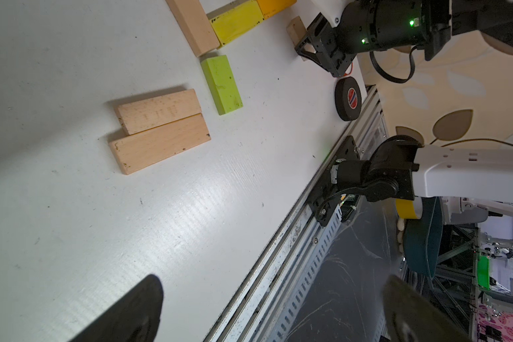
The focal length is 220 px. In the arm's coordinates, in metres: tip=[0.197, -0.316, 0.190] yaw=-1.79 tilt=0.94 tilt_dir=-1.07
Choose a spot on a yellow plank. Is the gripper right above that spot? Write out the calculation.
Yellow plank: at (244, 17)
Going straight down, the gripper lands at: (147, 230)
Error right in the picture ≈ 0.094 m
Error up in the picture ≈ 0.239 m
Picture right, in the arm's axes = (cos(yaw), sin(yaw)) = (cos(-1.79), sin(-1.79)) = (-0.217, -0.976)
Picture up, in the arm's axes = (-sin(yaw), cos(yaw)) = (0.976, -0.217)
Move = error right × picture right + error up × picture up = 0.094 × (-0.217, -0.976) + 0.239 × (0.976, -0.217) = (0.213, -0.144) m
Target = tip + move = (0.197, -0.316) + (0.213, -0.144) = (0.410, -0.460) m
Distance to move = √(0.213² + (-0.144)²) = 0.257 m
Lined up (within 0.02 m)? 0.257 ≥ 0.02, so no
